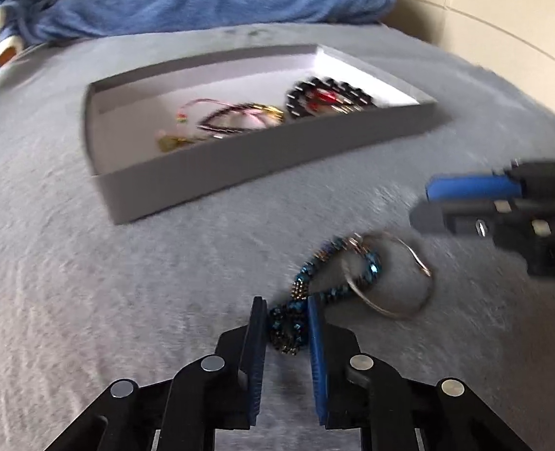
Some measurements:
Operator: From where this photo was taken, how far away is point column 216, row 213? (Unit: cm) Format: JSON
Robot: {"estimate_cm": 16.5}
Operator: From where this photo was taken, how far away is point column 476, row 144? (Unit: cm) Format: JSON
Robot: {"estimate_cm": 26.7}
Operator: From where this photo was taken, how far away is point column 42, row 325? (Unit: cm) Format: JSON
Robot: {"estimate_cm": 10.7}
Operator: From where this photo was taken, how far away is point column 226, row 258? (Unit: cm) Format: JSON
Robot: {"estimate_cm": 14.4}
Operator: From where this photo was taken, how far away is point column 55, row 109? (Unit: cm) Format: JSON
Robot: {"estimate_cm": 27.5}
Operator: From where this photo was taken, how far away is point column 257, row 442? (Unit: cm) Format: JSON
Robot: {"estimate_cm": 8.6}
